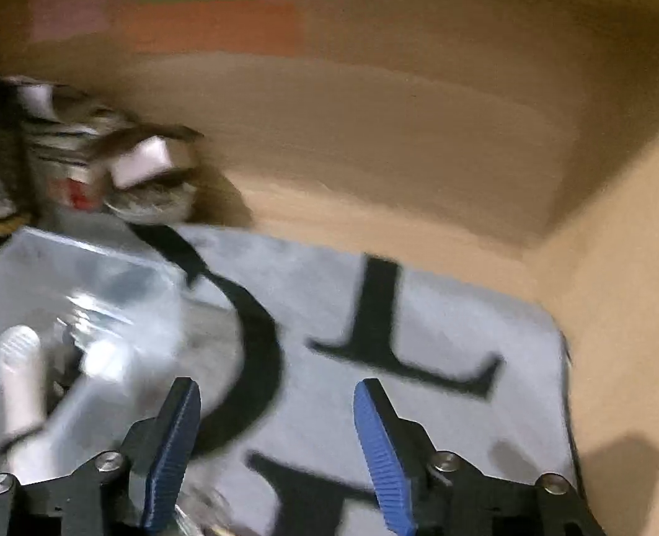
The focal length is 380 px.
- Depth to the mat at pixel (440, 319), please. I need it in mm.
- 354 mm
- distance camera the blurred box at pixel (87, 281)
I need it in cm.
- 26.8 cm
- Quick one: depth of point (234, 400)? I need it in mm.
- 254 mm
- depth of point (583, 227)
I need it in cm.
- 32.5 cm
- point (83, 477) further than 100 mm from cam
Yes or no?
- No
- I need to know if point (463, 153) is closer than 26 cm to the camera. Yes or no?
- No
